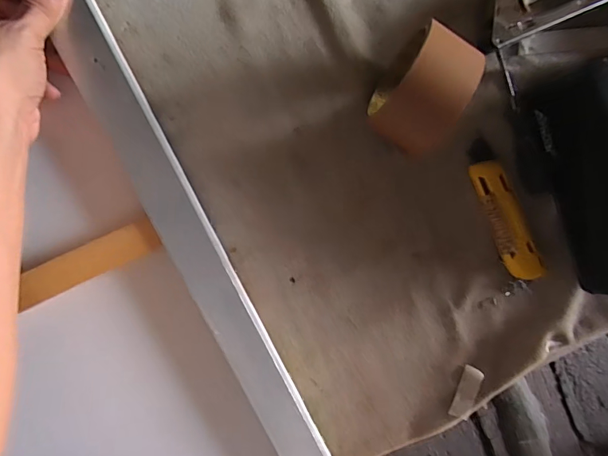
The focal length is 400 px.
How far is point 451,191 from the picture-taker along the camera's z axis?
381 mm

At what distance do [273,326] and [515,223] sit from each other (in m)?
0.25

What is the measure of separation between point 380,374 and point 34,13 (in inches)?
16.40

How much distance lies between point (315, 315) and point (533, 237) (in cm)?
23.6

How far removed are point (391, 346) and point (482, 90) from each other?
0.855 ft

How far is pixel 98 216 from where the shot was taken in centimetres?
33.8

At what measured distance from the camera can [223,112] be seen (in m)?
0.35

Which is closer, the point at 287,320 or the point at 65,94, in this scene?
the point at 65,94

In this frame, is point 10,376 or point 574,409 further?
point 574,409

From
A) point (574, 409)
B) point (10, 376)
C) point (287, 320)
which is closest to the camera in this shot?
point (10, 376)

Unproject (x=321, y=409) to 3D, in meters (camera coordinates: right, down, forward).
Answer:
(0.018, 0.180, 0.393)

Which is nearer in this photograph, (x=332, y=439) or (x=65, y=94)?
(x=65, y=94)

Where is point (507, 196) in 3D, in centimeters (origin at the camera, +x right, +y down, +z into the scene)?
(19.1, -2.9, 37.4)

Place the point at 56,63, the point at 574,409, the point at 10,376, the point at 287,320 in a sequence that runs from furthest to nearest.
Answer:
the point at 574,409
the point at 287,320
the point at 56,63
the point at 10,376

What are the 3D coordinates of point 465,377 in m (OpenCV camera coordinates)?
(0.163, 0.152, 0.404)

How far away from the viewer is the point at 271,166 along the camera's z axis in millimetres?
360

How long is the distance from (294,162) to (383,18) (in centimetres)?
15.0

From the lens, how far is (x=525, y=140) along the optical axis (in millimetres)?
376

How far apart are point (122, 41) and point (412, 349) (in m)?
0.39

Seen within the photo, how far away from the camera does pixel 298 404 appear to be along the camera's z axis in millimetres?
368

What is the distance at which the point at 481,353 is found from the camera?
40.4cm

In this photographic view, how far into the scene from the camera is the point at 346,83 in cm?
35.4

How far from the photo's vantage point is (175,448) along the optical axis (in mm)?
372
